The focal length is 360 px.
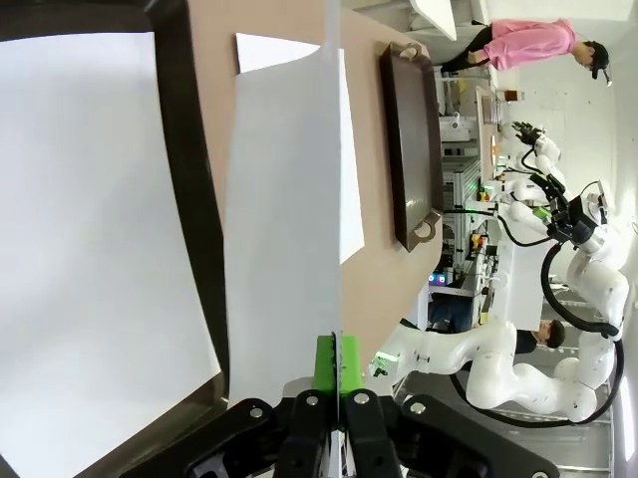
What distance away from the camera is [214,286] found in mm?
293

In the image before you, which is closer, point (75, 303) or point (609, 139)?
point (75, 303)

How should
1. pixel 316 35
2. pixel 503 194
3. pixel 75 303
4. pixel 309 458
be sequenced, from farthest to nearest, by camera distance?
1. pixel 503 194
2. pixel 316 35
3. pixel 75 303
4. pixel 309 458

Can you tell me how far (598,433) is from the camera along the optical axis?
2.660 meters

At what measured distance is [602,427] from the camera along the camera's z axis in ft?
8.814

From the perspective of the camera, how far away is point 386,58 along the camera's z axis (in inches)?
21.40

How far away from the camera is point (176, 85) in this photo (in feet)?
0.779

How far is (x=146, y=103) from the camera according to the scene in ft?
0.751

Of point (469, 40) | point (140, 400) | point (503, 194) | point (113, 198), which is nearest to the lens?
point (113, 198)

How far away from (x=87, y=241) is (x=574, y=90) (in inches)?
199.90

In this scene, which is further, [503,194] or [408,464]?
[503,194]

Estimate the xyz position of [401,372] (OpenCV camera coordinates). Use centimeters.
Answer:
(23.4, 36.2, 94.2)

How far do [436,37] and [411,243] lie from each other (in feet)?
5.511

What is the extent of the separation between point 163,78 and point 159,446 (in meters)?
0.302

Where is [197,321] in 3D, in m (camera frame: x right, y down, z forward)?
(-0.102, 0.067, 0.291)

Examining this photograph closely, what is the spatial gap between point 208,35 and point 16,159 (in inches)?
7.68

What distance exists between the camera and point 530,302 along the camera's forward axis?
205.1cm

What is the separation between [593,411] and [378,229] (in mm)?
856

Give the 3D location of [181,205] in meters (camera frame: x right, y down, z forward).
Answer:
(-0.106, -0.029, 0.268)

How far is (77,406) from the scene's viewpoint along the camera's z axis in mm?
196

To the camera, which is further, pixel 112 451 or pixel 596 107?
pixel 596 107

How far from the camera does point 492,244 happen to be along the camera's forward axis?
2272 millimetres

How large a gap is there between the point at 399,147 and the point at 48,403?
59.4 centimetres
